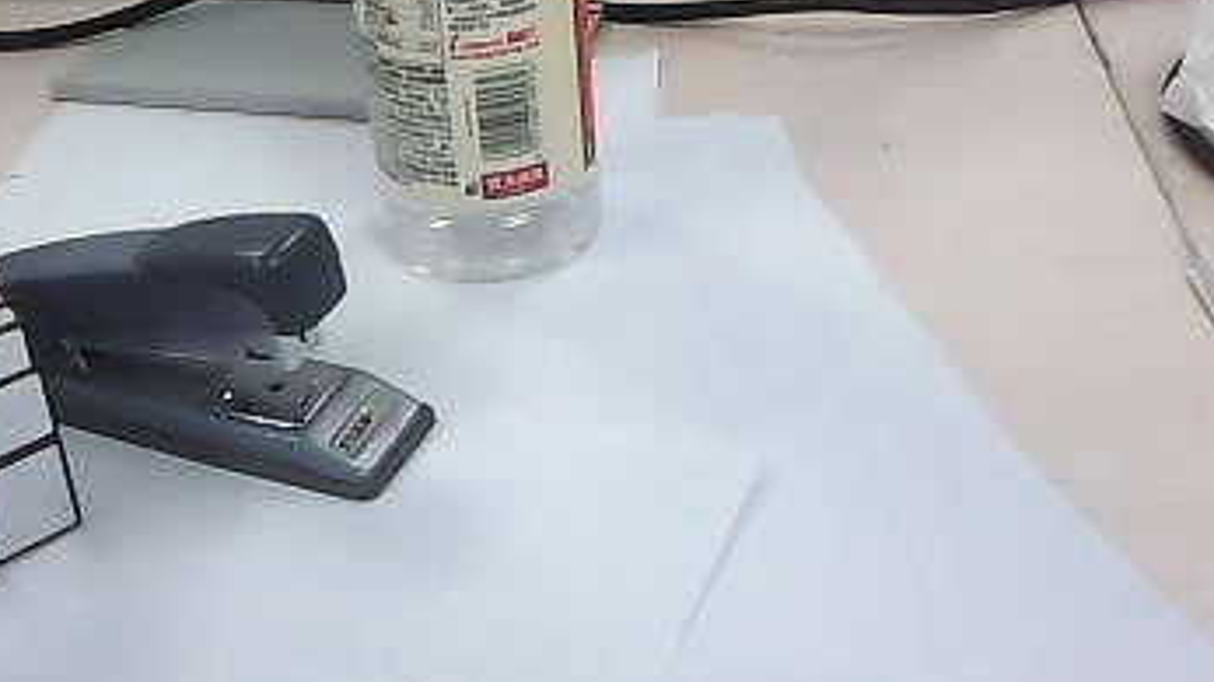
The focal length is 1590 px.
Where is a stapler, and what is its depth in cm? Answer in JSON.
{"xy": [169, 334], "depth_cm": 37.2}
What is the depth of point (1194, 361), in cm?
38.7
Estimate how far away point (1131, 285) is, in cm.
41.8
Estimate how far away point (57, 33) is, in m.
0.602
